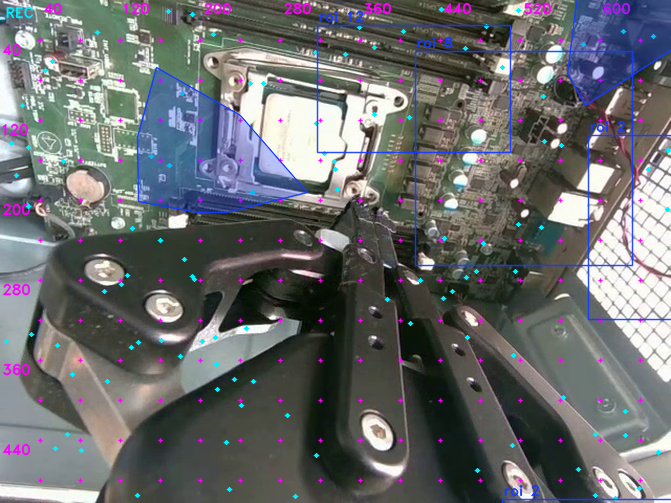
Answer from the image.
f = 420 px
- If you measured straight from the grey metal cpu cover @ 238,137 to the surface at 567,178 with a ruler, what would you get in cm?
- Best guess: 17.5 cm.
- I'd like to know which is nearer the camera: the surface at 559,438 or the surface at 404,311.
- Pretty sure it's the surface at 559,438.
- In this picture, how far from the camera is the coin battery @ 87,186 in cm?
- Around 23.0 cm.
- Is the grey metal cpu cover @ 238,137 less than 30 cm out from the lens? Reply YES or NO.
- YES
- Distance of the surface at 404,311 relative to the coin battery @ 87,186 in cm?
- Around 20.3 cm.
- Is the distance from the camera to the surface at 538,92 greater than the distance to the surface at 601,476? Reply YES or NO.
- YES
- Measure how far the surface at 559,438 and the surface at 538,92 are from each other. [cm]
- It's about 18.3 cm.
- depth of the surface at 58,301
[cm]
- I'd say 6.6 cm.
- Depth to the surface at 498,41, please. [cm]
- Estimated at 18.9 cm.
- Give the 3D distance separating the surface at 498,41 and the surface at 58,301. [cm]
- Roughly 20.1 cm.
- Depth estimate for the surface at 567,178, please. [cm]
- Depth: 21.9 cm.
